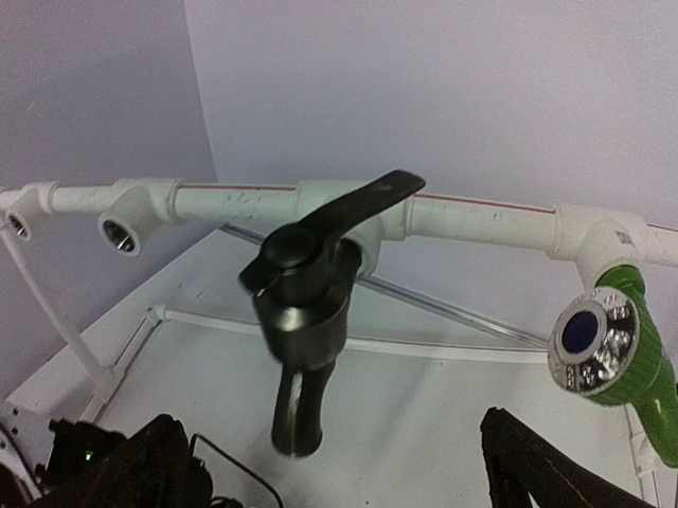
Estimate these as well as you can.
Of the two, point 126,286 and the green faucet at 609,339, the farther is point 126,286.
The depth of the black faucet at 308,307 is 0.125 m.
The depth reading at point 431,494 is 0.394 m.
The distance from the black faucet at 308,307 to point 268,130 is 0.649 m.
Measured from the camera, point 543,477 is 0.060 m away.
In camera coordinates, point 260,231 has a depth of 0.903 m.
